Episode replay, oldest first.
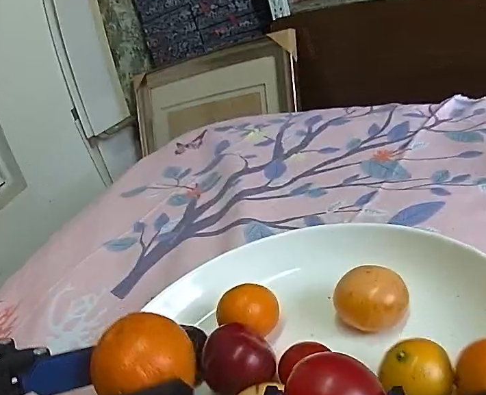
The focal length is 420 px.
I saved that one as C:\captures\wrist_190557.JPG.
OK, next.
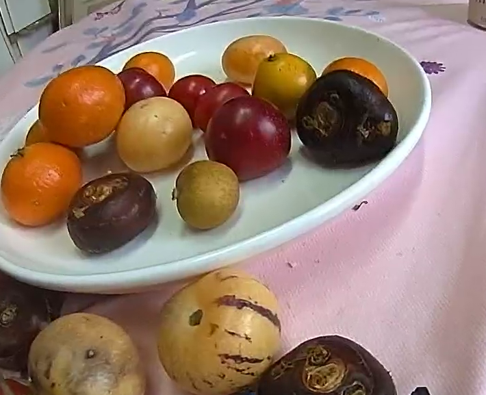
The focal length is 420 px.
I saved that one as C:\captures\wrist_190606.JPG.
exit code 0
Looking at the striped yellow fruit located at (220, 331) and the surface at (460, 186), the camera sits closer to the striped yellow fruit located at (220, 331).
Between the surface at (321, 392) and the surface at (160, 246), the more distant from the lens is the surface at (160, 246).
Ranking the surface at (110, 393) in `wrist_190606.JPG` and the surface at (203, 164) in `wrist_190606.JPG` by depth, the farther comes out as the surface at (203, 164) in `wrist_190606.JPG`.
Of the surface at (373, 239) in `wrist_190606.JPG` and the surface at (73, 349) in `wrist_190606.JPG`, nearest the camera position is the surface at (73, 349) in `wrist_190606.JPG`.
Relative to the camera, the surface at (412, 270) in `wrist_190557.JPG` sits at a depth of 24 cm.
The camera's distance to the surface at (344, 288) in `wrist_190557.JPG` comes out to 23 cm.
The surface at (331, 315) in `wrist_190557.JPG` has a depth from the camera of 25 cm.
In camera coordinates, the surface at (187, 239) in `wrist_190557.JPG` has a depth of 41 cm.
